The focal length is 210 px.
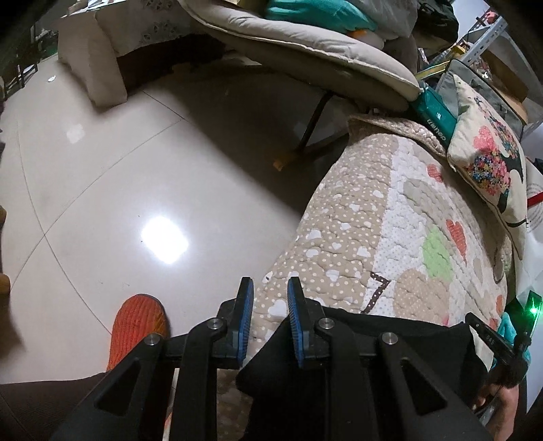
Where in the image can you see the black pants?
(400, 332)

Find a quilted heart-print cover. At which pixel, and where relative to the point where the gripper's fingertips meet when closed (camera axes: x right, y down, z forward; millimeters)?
[400,216], offset (162, -49, 92)

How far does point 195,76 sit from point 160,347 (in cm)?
100.9

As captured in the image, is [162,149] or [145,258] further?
[162,149]

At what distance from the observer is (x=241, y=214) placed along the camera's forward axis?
1.784 feet

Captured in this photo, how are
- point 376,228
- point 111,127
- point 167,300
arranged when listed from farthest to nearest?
point 111,127
point 167,300
point 376,228

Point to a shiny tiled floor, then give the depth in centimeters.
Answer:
[135,169], 48.8 centimeters

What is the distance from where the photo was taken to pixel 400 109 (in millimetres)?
321

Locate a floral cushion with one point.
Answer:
(489,152)

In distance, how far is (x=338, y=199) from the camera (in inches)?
9.76

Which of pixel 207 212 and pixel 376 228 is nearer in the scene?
pixel 376 228

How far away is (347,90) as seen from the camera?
0.308 metres

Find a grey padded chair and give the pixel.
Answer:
(305,54)

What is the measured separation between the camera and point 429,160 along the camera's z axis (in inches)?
11.93

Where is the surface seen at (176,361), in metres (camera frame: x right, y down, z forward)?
(-0.037, 0.052, 0.063)

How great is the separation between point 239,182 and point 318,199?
356 mm

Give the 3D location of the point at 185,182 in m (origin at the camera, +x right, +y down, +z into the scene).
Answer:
(-0.233, -0.125, 0.526)

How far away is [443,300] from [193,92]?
0.968 meters

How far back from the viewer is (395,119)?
1.066 ft

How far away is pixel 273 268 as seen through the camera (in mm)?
218

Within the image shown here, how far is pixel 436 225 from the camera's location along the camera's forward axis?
241 mm

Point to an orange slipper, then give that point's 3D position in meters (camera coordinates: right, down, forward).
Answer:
(135,325), at (-0.247, 0.178, 0.294)

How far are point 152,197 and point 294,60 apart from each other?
1.519 ft
